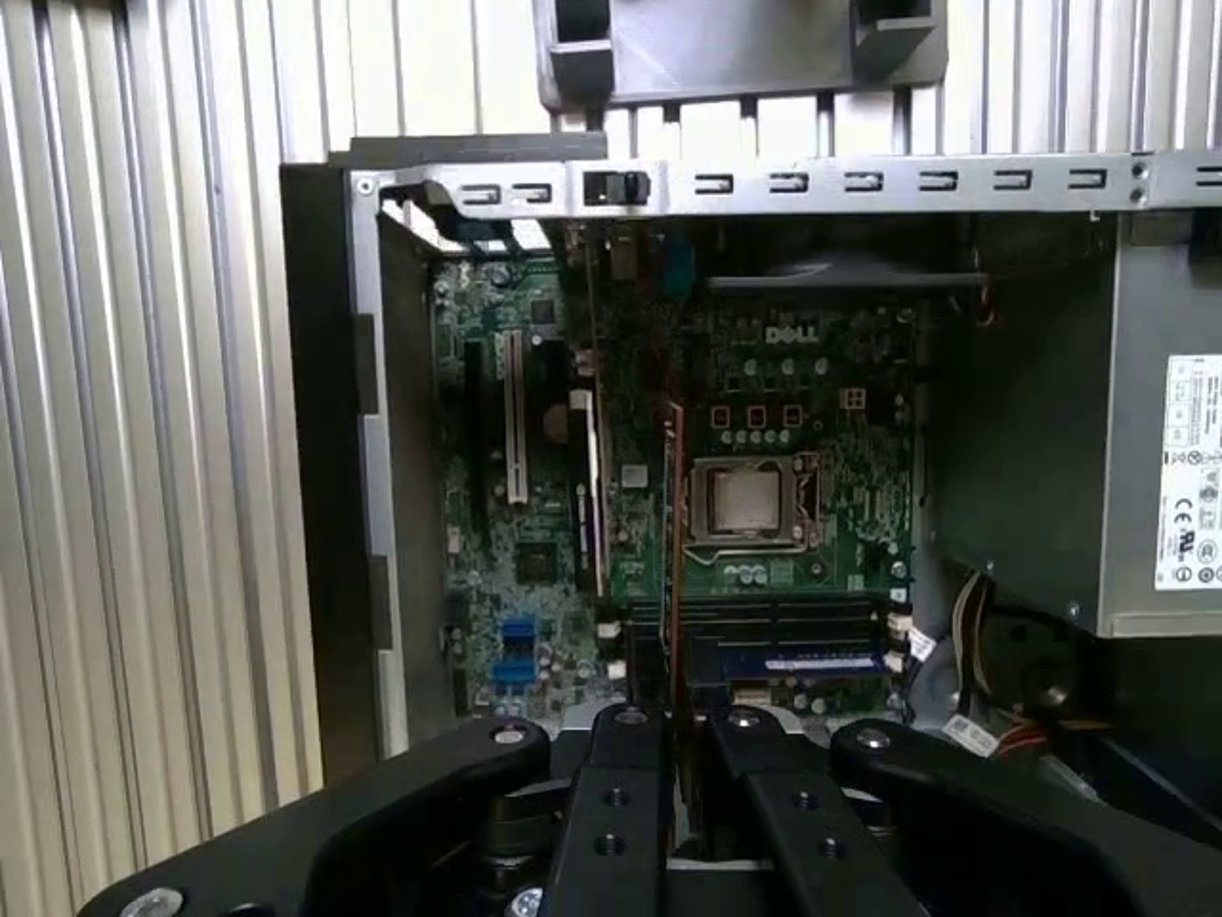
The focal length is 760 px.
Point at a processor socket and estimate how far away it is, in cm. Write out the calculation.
Location: (745, 497)
Opposite edges: (742, 459), (742, 545)
Size in pixels = 545 - 459 = 86 px
Real size: about 4.5 cm
Distance = focal length * real size / size in pixels = 760 * 4.5 / 86 = 39.8 cm
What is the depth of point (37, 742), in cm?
42.5
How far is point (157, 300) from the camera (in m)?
0.393
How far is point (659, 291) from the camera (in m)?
0.379
